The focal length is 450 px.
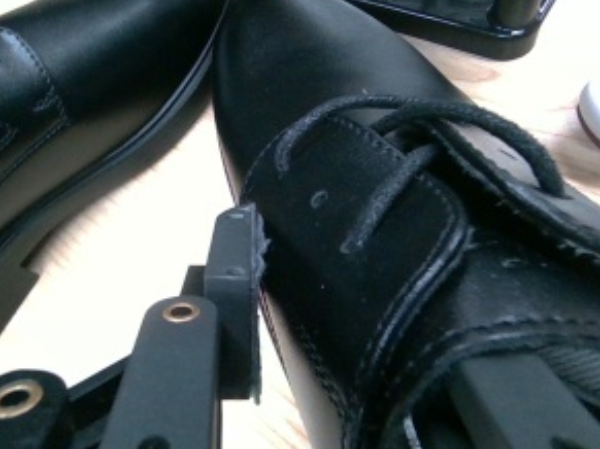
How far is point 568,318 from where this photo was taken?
66 mm

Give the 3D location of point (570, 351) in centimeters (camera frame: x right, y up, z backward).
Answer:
(3.7, -1.7, -6.5)

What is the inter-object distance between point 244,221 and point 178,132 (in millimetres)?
137

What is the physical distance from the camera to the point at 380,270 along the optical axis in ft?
0.249

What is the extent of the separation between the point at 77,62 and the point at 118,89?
0.019 meters

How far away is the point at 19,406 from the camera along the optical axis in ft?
0.177

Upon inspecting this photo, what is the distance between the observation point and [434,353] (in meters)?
0.064

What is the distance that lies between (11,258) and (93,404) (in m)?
0.154

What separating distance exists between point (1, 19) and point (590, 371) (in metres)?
0.203

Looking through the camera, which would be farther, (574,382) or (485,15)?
(485,15)

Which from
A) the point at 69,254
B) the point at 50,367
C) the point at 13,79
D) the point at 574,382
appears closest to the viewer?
the point at 574,382

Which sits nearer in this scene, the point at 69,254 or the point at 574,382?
the point at 574,382

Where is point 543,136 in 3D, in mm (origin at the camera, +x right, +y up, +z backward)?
(95, 34, -183)

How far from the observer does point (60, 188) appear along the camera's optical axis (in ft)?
0.618

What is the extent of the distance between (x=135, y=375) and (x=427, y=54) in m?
0.198

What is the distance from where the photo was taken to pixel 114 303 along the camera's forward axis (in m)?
0.192

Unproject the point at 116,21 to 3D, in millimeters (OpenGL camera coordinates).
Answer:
(-77, 85, -179)

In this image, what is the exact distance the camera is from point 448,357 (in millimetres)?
63

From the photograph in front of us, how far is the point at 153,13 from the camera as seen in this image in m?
0.188

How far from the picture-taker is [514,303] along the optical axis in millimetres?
68

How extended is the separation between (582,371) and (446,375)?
1.9 cm

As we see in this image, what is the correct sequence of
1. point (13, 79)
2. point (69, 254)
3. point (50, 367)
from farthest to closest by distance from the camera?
1. point (69, 254)
2. point (50, 367)
3. point (13, 79)

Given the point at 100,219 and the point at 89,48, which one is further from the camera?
the point at 100,219
